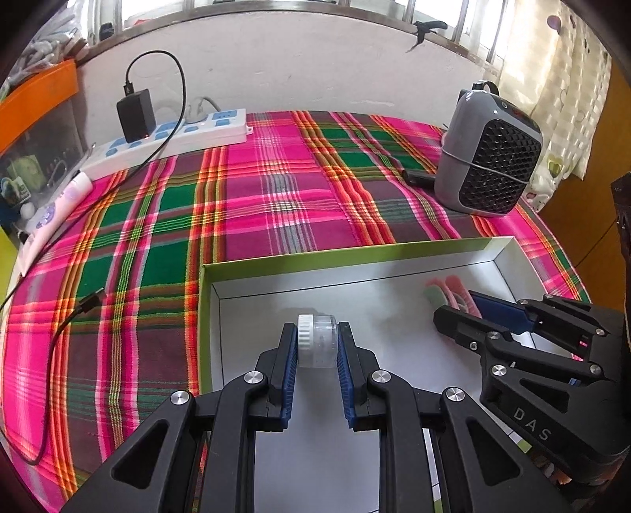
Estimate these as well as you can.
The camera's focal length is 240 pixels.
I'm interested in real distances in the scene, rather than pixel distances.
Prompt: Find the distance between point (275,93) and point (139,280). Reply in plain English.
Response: approx 0.403 m

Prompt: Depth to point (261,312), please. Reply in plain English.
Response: Its depth is about 0.140 m.

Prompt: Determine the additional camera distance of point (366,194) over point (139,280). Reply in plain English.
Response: Roughly 0.076 m farther from the camera.

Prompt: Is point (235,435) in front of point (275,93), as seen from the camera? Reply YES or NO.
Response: YES.

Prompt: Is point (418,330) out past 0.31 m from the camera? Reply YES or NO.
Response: NO.

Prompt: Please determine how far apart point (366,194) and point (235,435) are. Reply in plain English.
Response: approx 0.213 m

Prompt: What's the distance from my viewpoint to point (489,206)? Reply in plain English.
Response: 0.200 m, roughly.

